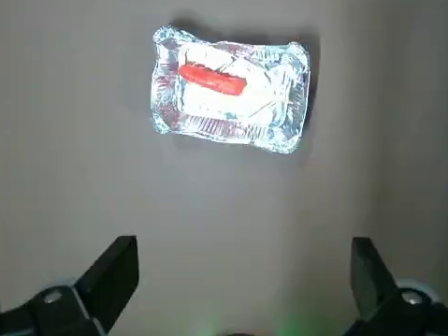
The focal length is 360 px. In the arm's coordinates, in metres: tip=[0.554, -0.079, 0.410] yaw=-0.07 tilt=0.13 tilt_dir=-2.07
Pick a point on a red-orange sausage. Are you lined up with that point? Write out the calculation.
Red-orange sausage: at (228, 84)
Going straight down, the gripper lands at: (279, 93)
Gap right in the picture: about -0.075 m
Gap up in the picture: about 0.014 m
Picture right, in the arm's axes = (cos(yaw), sin(yaw)) = (cos(-0.07), sin(-0.07)) = (0.998, -0.070)
Picture up, in the arm's axes = (-sin(yaw), cos(yaw)) = (0.070, 0.998)
Move = gap right * picture right + gap up * picture up = -0.075 * (0.998, -0.070) + 0.014 * (0.070, 0.998) = (-0.074, 0.019) m
Goal = tip + move = (0.554, -0.079) + (-0.074, 0.019) = (0.480, -0.060) m
Length of the move = sqrt((-0.074)^2 + 0.019^2) = 0.076 m
Lined up (within 0.02 m)? 0.076 >= 0.02, so no
